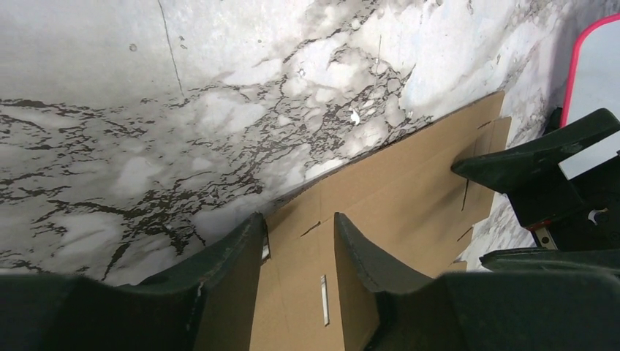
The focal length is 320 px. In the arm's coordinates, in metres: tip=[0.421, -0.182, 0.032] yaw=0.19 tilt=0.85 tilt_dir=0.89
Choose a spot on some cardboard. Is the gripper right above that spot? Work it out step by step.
Cardboard: pixel (411, 205)
Where the gripper would land: (280, 209)
Gap right in the picture: about 0.128 m
Gap up in the picture: about -0.039 m
Picture right, in the arm's axes = (cos(yaw), sin(yaw)) = (cos(0.19), sin(0.19)) = (0.982, 0.189)
Picture up, in the arm's axes = (-sin(yaw), cos(yaw)) = (-0.189, 0.982)
Move = gap right * picture right + gap up * picture up = 0.128 * (0.982, 0.189) + (-0.039) * (-0.189, 0.982) = (0.133, -0.014) m
Target = tip + move = (0.421, -0.182) + (0.133, -0.014) = (0.554, -0.196) m
Length of the move = sqrt(0.133^2 + (-0.014)^2) = 0.134 m
Lined up (within 0.02 m)? 0.134 >= 0.02, so no
